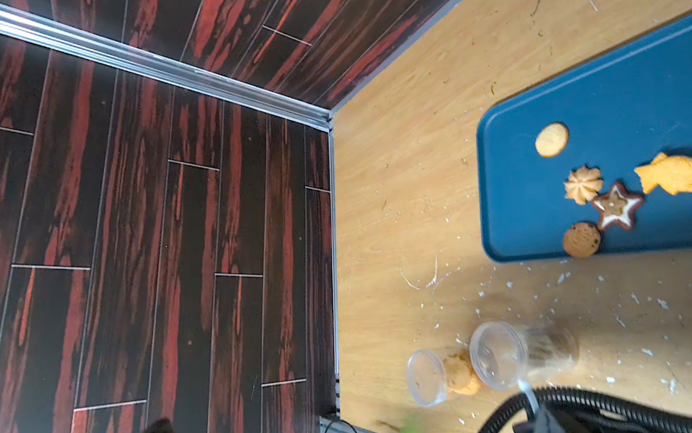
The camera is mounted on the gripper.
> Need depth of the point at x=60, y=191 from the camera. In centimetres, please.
72.1
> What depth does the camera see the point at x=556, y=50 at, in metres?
0.505
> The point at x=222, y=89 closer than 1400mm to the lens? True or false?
True.
